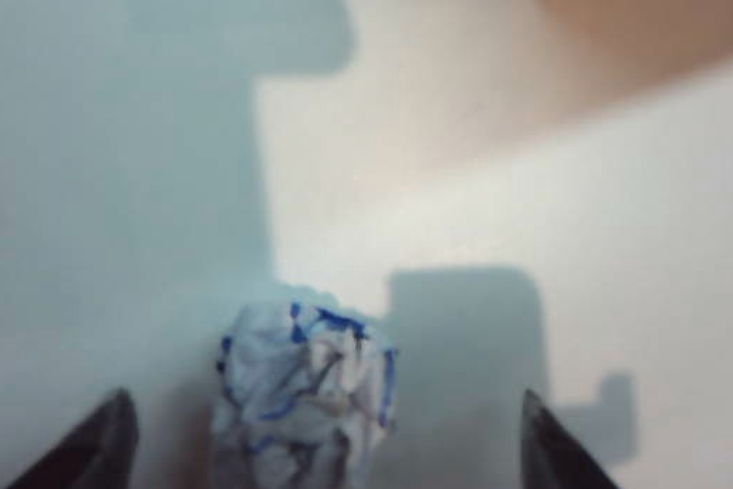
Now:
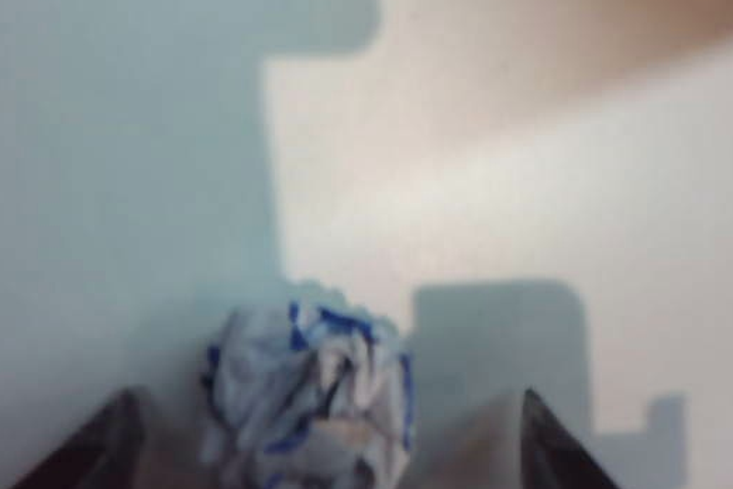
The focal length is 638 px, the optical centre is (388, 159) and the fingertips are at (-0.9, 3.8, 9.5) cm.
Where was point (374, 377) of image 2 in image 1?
[360, 366]
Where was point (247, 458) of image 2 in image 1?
[246, 426]
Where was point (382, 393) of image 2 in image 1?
[366, 380]
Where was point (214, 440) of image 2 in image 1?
[224, 414]
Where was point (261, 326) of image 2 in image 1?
[266, 320]
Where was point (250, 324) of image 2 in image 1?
[256, 318]
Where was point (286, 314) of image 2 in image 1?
[288, 312]
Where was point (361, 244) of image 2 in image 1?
[350, 254]
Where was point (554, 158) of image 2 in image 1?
[522, 179]
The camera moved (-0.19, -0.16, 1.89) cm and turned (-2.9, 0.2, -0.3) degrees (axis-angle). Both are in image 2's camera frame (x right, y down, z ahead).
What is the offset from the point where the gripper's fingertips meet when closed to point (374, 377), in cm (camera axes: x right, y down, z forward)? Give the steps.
In image 1: (360, 366)
Lens distortion: small
Corrected for the turn = (360, 366) rotated by (2.9, -0.2, 0.3) degrees = (357, 331)
Shift in y = 331 - 377 = -46 px
Pixels from centre = 331 - 159 = 172 px
Depth = (focal length · move down - pixels from centre · move ahead) / shift = (638 · (-0.16) - 172 · 1.89) / (-46) = (-102.08 - 325.08) / (-46) = -427.16 / (-46) = 9.3 cm
Right of the camera = (x - centre x) · depth / focal length = (374 - 388) · 9.3 / 638 = -0.2 cm
Down from the camera = (y - centre y) · depth / focal length = (377 - 159) · 9.3 / 638 = 3.2 cm
Offset = (right, down, depth) - fingertips = (-0.2, 3.2, 9.3) - (-0.9, 3.8, 9.5) = (0.7, -0.6, -0.2) cm
Between the fingers? yes
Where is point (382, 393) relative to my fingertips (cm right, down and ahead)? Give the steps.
In image 1: (366, 380)
Lens distortion: small
Corrected for the turn = (366, 380) rotated by (2.9, -0.2, 0.3) degrees = (363, 344)
Shift in y = 344 - 393 = -49 px
Pixels from centre = 344 - 159 = 185 px
Depth = (focal length · move down - pixels from centre · move ahead) / shift = (638 · (-0.16) - 185 · 1.89) / (-49) = (-102.08 - 349.65) / (-49) = -451.73 / (-49) = 9.2 cm
Right of the camera = (x - centre x) · depth / focal length = (382 - 388) · 9.2 / 638 = -0.1 cm
Down from the camera = (y - centre y) · depth / focal length = (393 - 159) · 9.2 / 638 = 3.4 cm
Offset = (right, down, depth) - fingertips = (-0.1, 3.4, 9.2) - (-0.9, 3.8, 9.5) = (0.8, -0.4, -0.3) cm
Between the fingers? yes
